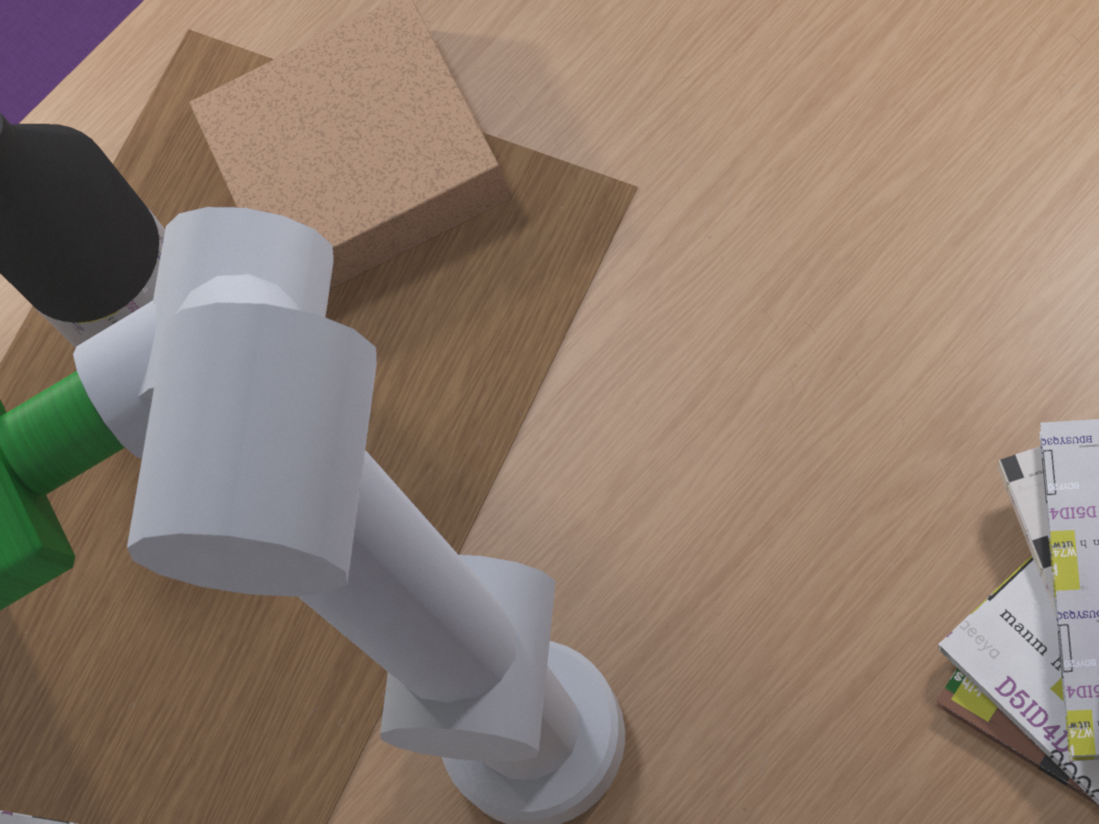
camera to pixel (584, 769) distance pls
About 1.21 meters.
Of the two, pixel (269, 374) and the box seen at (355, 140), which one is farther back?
The box seen at (355, 140).
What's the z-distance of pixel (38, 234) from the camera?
About 1.15 meters.
